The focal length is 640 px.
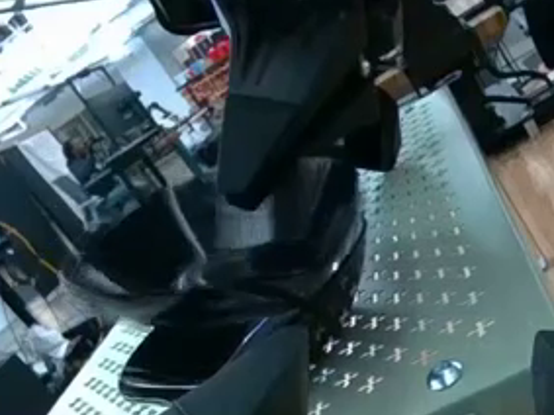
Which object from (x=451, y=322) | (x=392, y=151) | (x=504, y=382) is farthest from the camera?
(x=392, y=151)

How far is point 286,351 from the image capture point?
9.2 centimetres

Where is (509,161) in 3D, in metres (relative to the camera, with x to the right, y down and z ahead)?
(0.255, -0.051, 0.670)

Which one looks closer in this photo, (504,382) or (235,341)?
(504,382)

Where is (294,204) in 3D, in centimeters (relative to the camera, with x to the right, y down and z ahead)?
(0.7, -0.1, 23.2)

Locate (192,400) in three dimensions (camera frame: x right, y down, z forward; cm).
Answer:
(-1.0, 2.3, 7.7)

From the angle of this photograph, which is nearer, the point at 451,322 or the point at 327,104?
the point at 451,322

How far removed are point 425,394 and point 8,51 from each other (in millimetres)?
5277

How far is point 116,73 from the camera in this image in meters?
4.721

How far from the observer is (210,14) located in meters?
0.302

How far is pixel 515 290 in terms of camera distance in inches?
6.63

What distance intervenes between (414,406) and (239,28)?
15.3 centimetres

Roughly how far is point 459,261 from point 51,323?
4100mm

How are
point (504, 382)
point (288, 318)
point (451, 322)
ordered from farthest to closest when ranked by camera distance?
point (288, 318), point (451, 322), point (504, 382)

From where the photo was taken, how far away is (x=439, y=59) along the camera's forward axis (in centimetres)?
67.8

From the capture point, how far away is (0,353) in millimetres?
3785

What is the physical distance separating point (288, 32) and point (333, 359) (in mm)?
118

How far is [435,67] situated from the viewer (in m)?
0.676

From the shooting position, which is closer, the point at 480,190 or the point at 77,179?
the point at 480,190

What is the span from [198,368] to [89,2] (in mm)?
5324

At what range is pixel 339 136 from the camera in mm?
254

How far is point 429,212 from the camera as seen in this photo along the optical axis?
10.02 inches
